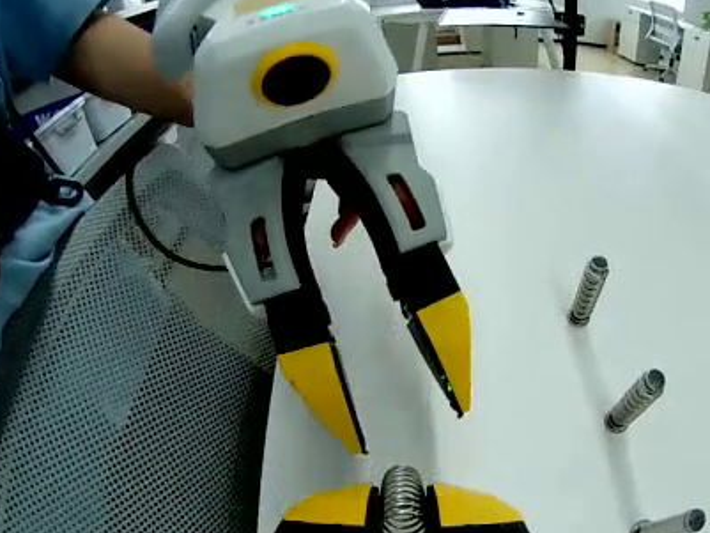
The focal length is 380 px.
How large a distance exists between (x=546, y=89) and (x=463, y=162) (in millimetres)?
318

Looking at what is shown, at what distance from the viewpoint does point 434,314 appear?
5.43 inches

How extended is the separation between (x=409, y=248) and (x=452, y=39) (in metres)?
4.014

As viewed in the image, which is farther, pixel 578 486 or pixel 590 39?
pixel 590 39

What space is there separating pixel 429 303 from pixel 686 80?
4034mm

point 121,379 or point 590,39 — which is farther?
point 590,39

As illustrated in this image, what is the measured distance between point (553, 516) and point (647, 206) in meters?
0.315

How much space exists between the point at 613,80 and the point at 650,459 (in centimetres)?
74.8

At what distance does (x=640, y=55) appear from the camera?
2736mm

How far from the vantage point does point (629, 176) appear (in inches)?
13.05

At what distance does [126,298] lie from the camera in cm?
21.7

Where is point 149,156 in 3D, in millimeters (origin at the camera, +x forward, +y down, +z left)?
(242, -85, 155)

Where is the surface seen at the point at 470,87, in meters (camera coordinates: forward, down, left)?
(0.573, -0.315, -0.186)

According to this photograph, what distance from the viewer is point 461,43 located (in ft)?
10.597

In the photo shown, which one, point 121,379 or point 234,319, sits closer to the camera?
point 121,379

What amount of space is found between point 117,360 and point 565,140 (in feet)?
1.666

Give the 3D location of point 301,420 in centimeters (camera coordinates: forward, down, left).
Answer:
(22.3, 9.7, 3.6)

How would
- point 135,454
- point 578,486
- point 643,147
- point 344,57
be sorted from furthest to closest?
point 643,147, point 135,454, point 578,486, point 344,57

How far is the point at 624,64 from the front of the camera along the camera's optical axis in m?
2.869

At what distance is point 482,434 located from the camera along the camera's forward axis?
0.190 meters

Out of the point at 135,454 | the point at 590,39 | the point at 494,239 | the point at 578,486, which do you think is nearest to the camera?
the point at 578,486

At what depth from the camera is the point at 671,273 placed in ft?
0.759

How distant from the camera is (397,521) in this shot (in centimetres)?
8.7
